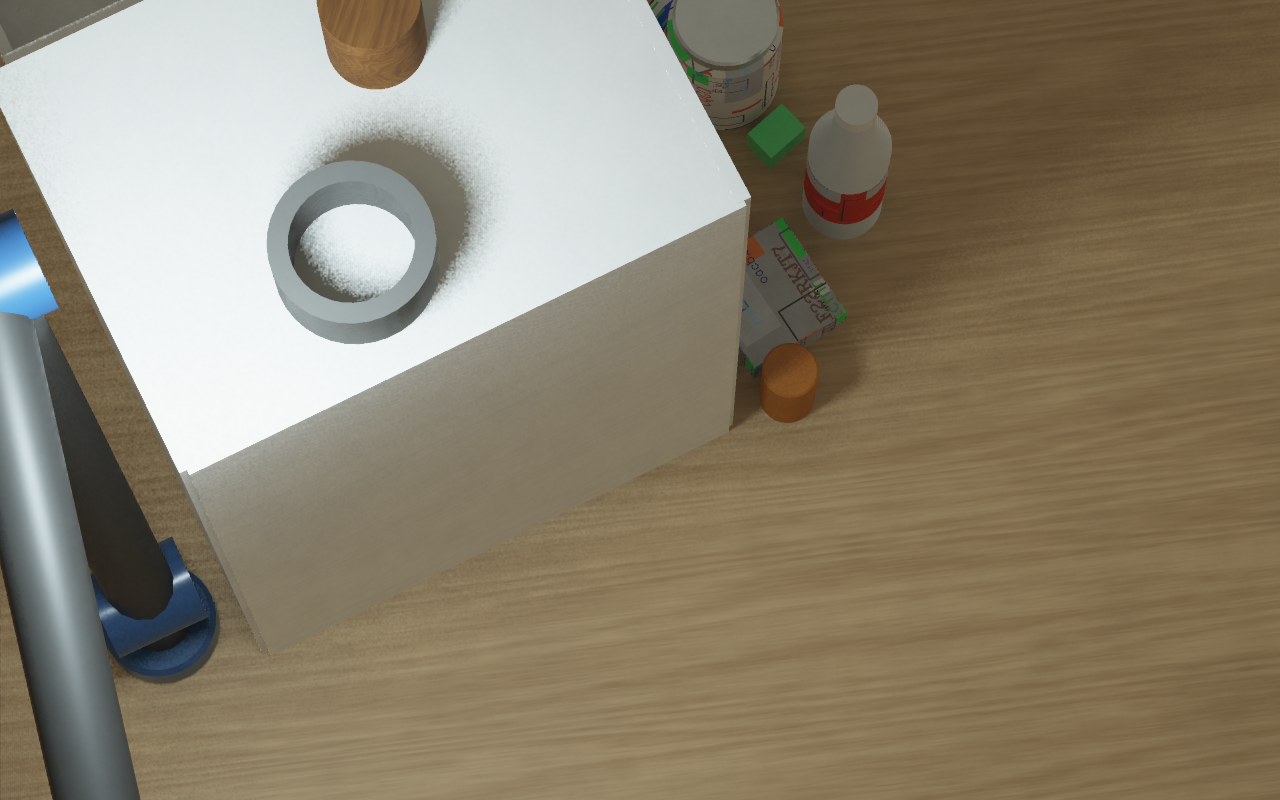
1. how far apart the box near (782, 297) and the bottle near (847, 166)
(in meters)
0.15 meters.
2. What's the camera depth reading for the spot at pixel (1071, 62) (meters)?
3.24 meters.
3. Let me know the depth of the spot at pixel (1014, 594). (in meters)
3.14 meters.
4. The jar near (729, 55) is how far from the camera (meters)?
3.09 meters.
